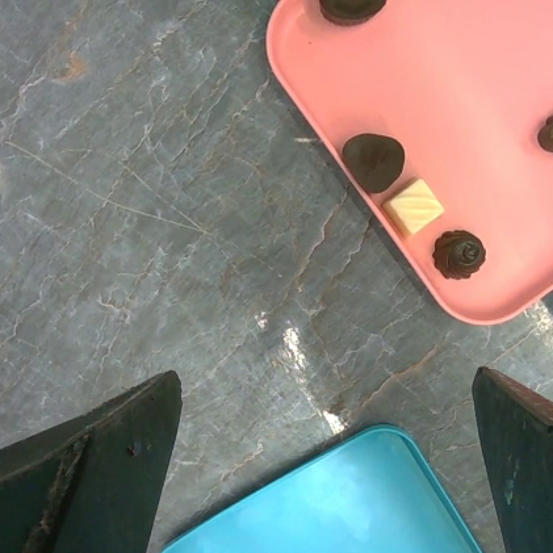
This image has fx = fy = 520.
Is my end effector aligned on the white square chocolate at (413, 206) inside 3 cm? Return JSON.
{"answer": false}
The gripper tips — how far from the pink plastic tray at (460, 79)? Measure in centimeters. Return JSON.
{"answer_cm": 22}
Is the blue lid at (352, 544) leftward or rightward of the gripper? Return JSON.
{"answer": "right"}
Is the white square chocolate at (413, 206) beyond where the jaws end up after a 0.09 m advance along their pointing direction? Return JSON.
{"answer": true}
